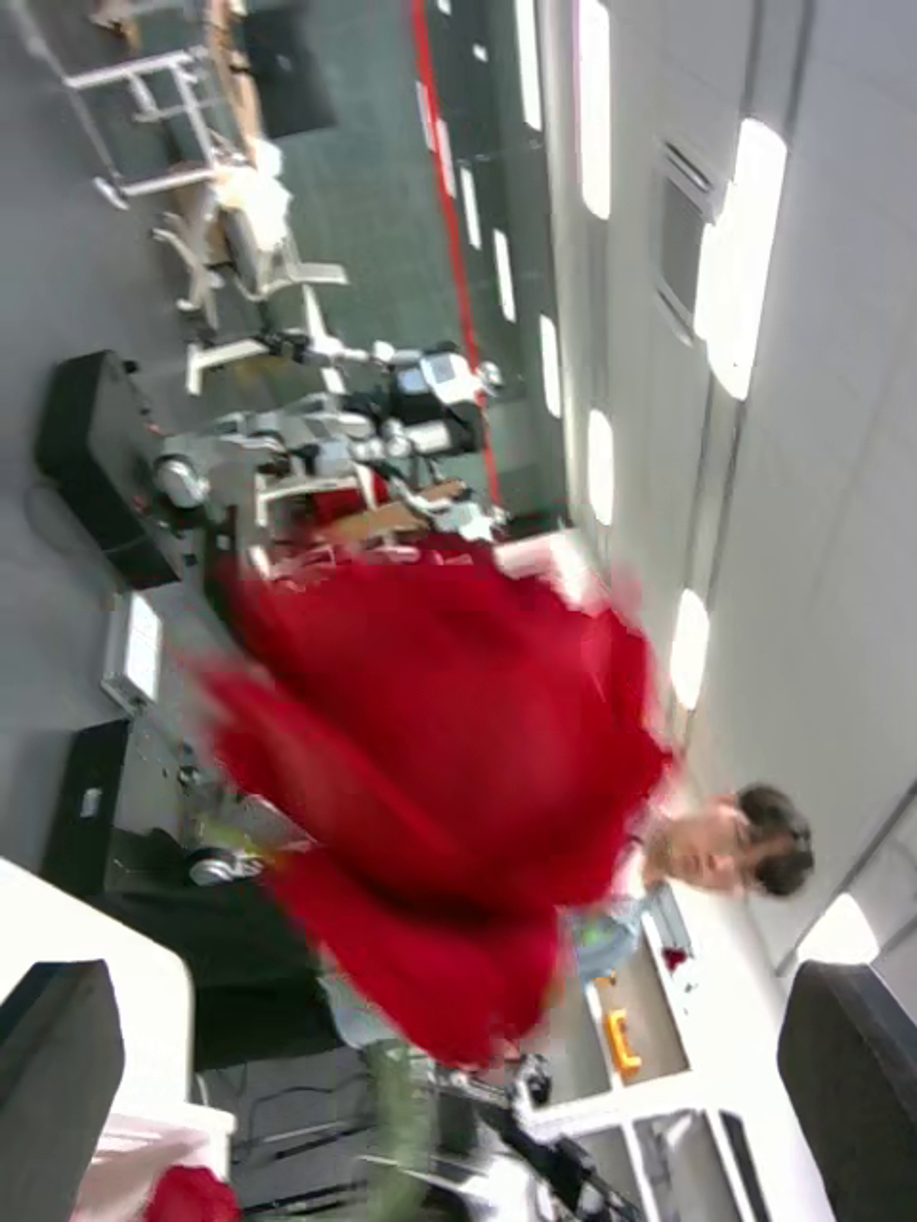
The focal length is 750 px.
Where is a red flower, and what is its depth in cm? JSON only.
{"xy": [180, 1194], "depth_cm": 58.5}
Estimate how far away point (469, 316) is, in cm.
587.0
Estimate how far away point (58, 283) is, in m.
2.87
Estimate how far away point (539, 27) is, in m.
4.70
